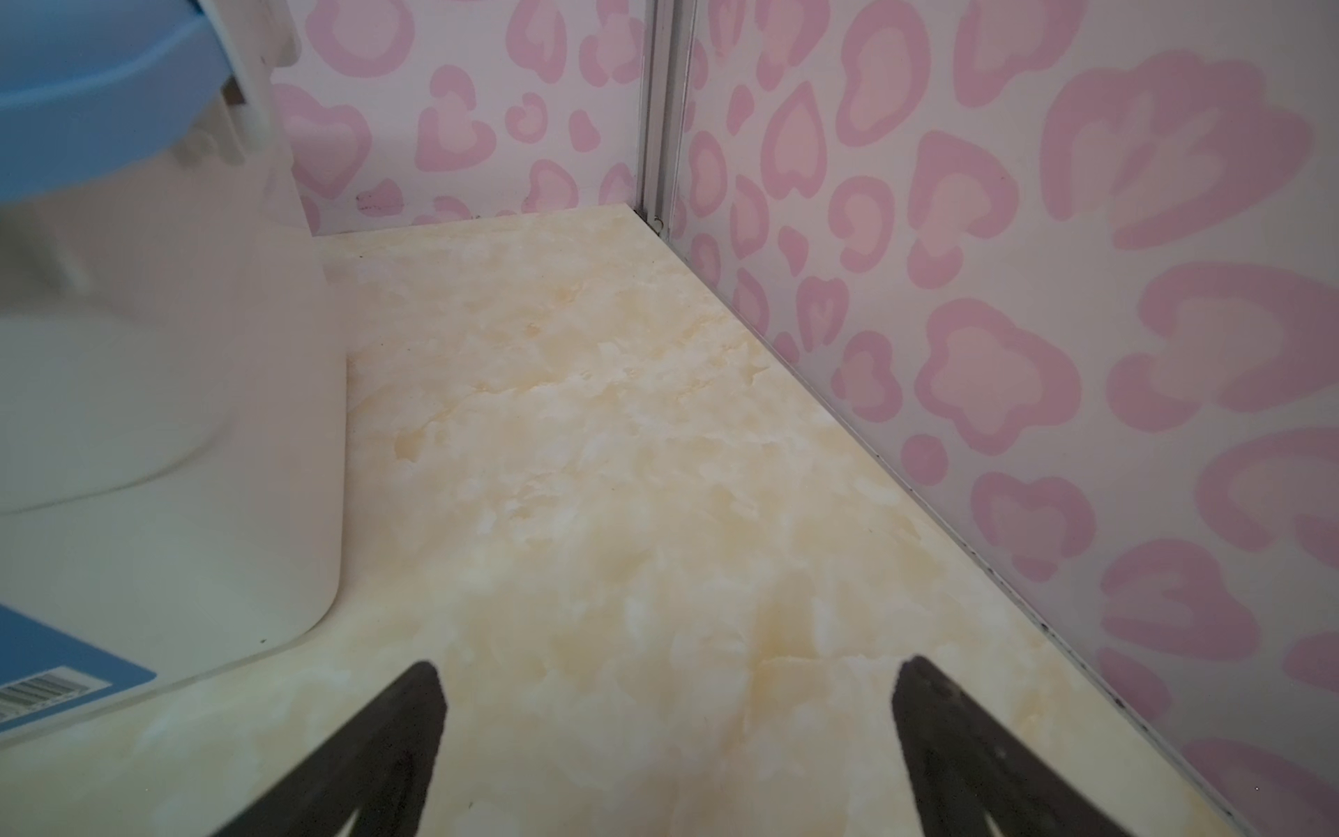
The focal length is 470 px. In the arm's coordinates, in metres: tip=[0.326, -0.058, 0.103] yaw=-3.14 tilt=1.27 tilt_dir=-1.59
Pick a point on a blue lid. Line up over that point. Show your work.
Blue lid: at (114, 71)
Spot straight below the gripper: (638, 794)
Error right in the picture: about -0.092 m
Error up in the picture: about 0.055 m
Picture right, in the arm's axes = (cos(yaw), sin(yaw)) = (cos(-3.14), sin(-3.14)) = (-1.000, -0.002)
Picture up, in the arm's axes = (-sin(yaw), cos(yaw)) = (0.002, -1.000)
Move = error right * picture right + error up * picture up = -0.092 * (-1.000, -0.002) + 0.055 * (0.002, -1.000) = (0.092, -0.055) m
Target = tip + move = (0.326, -0.058) + (0.092, -0.055) = (0.418, -0.113) m
Length of the move = sqrt(0.092^2 + (-0.055)^2) = 0.107 m
Lined up already (within 0.02 m)? 0.107 >= 0.02, so no
